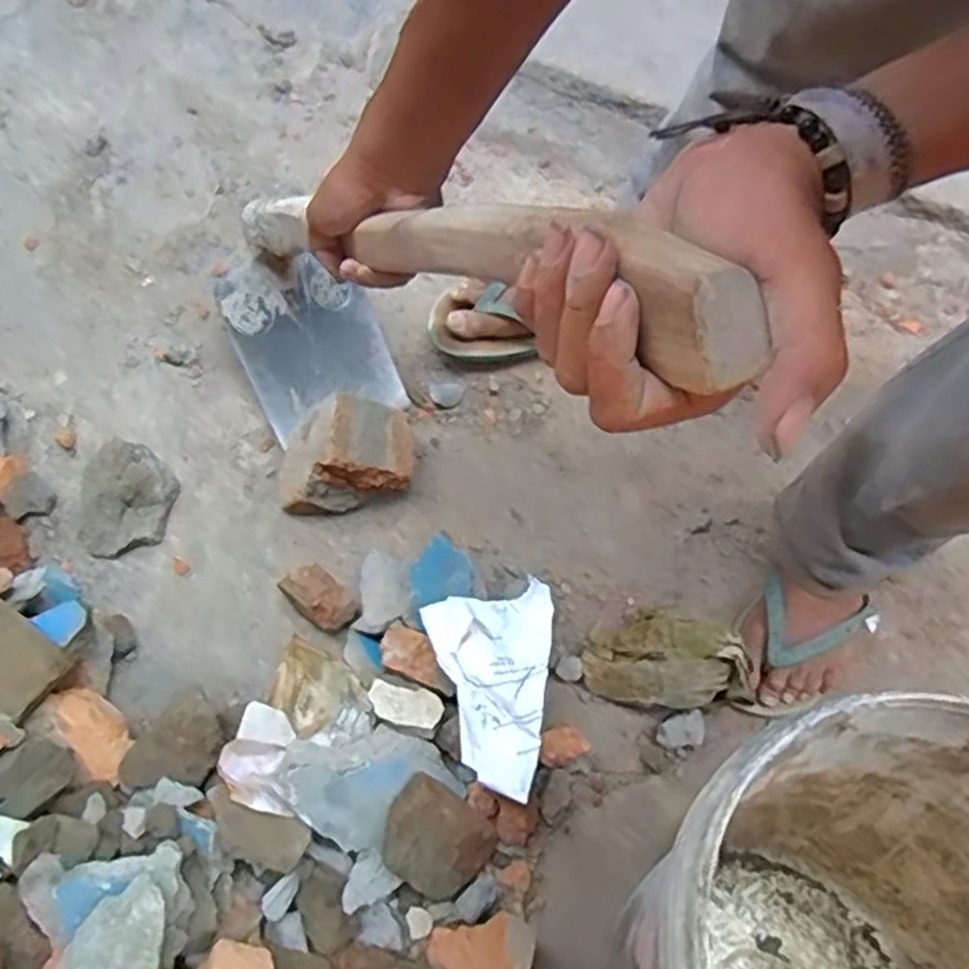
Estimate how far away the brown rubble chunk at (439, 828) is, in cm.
72.4
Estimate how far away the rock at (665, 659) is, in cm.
80.1
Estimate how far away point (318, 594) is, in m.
0.809
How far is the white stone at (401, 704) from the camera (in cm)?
75.7
